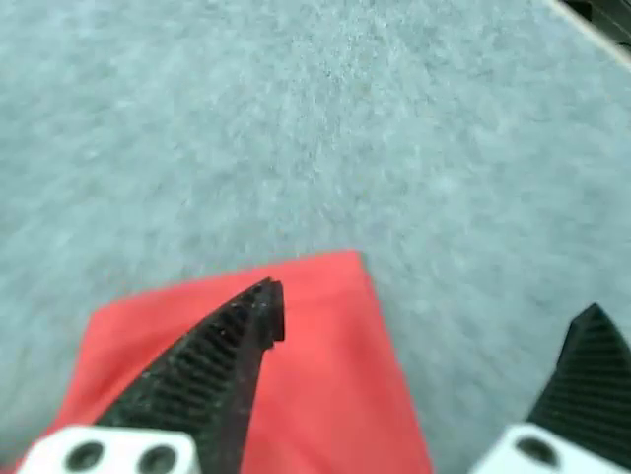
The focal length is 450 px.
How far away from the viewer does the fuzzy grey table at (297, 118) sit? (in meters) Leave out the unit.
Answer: 0.201
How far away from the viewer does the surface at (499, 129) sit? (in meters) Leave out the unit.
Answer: 0.212
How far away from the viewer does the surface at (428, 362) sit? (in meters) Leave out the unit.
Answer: 0.187
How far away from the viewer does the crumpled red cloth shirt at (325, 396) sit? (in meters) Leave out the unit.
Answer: 0.174
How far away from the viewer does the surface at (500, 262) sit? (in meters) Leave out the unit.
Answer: 0.200
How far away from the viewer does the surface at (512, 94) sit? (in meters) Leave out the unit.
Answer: 0.217
